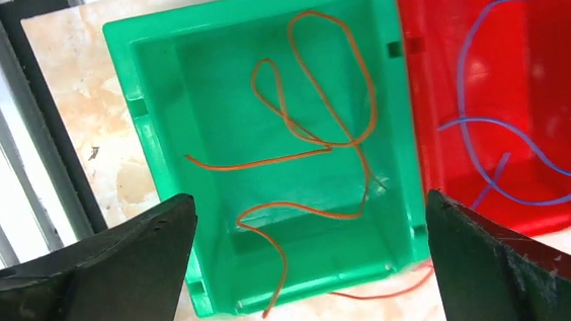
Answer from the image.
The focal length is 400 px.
Which way should I jog the tool to line it up with the green tray at (184, 62), left or right?
left

Please report the distance between the lens and the green tray at (184, 62). Answer in cm.
23.4

